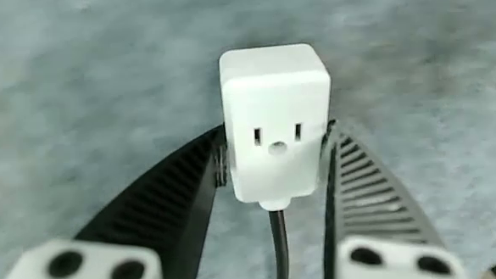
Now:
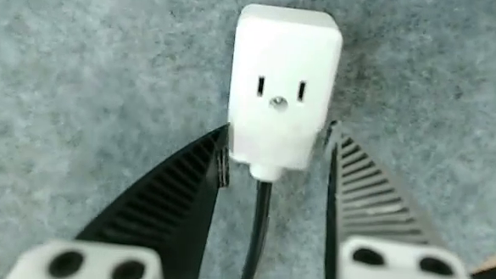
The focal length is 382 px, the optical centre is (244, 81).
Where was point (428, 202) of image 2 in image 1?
[492, 191]
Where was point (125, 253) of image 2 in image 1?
on the gripper
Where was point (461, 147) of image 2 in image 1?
out of view
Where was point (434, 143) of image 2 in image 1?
out of view
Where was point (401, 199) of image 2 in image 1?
on the gripper
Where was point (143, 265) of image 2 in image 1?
on the gripper
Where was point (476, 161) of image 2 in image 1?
out of view
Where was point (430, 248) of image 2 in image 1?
on the gripper
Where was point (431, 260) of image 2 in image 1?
on the gripper
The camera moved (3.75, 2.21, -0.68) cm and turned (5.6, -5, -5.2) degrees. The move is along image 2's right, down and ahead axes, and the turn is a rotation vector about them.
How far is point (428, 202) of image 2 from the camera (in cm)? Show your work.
Same point in image 1: (492, 191)
Lens distortion: small
Without the rotation = (492, 191) rotated by (-5.6, 5, 5.2) degrees = (539, 268)
Parallax in x = 539 − 428 = 111 px
Pixels from centre = 539 − 244 = 295 px
Depth = (focal length × move right − pixels from centre × move ahead) ÷ parallax = (382 × 3.75 − 295 × (-0.68)) ÷ 111 = (1432.5 − (-200.6)) ÷ 111 = 1633.1 ÷ 111 = 14.7 cm
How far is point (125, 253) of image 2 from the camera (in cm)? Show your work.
Same point in image 1: it moves with the camera, so can't triangulate
Depth ≈ 7.4 cm
